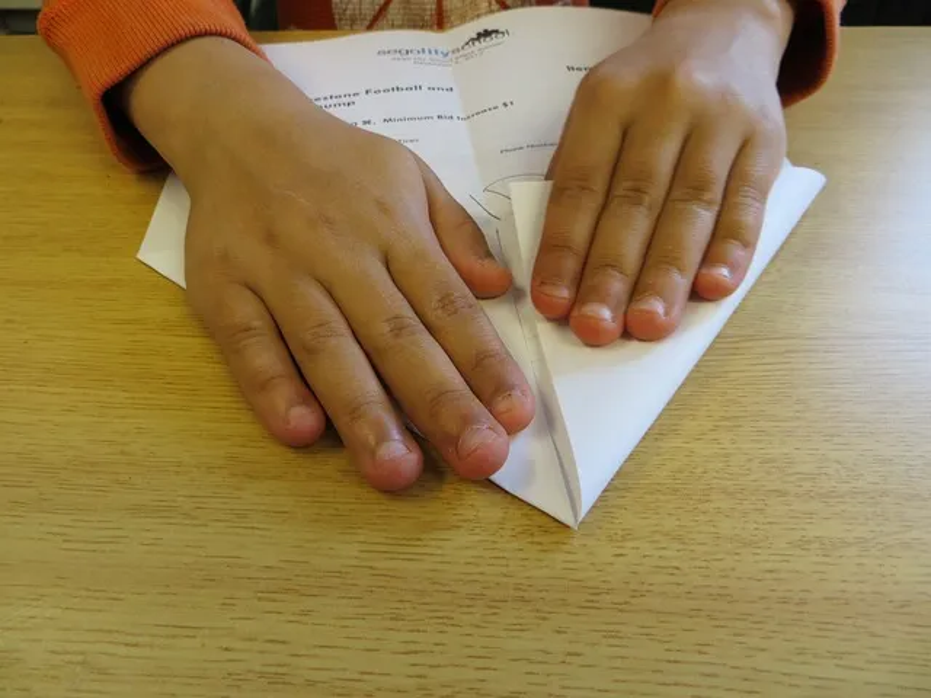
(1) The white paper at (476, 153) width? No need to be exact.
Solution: 20 cm
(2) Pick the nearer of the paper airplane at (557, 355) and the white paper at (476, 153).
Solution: The paper airplane
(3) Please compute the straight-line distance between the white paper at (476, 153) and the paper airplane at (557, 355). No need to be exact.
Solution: 10 cm
